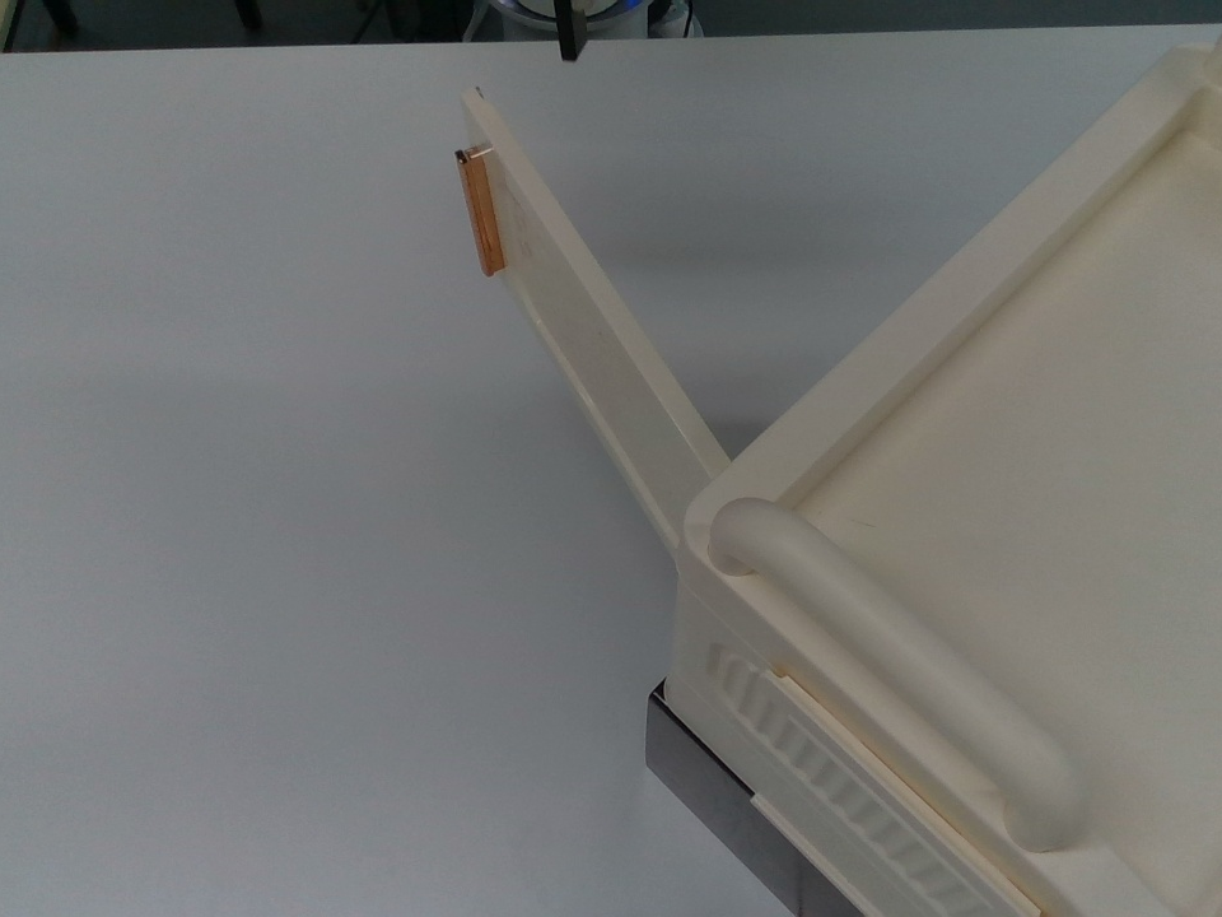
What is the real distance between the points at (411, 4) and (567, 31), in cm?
9.3
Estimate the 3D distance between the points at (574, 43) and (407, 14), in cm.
9.3
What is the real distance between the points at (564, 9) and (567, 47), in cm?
2.0
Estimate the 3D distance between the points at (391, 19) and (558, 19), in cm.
9.2
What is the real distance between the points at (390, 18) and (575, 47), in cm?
9.8
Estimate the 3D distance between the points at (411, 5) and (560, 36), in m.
0.089
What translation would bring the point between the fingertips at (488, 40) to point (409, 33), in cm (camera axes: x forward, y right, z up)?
0.7, -4.2, 0.6
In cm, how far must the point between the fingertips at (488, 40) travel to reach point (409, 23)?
4.3
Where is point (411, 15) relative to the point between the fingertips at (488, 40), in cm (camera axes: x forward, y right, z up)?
0.5, -4.0, 1.4
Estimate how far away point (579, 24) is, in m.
0.553
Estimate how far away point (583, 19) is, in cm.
55.0
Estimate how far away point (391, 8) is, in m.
0.571
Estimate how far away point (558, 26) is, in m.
0.551
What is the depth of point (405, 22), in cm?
58.2
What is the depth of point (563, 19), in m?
0.548
